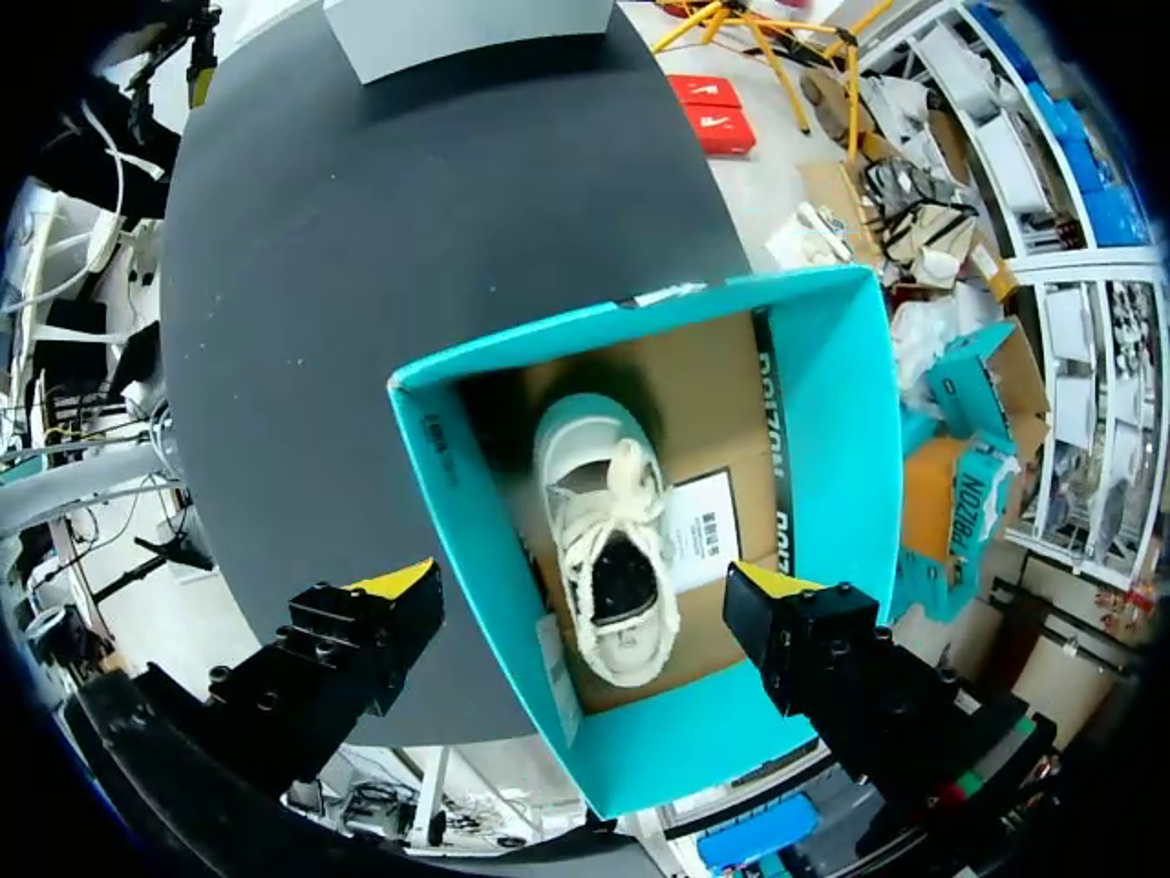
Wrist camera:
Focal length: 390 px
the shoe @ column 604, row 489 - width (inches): 2.9
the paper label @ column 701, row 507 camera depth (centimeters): 35.1
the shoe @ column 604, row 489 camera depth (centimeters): 27.2
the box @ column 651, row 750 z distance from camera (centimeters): 29.4
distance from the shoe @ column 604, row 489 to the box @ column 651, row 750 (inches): 11.5
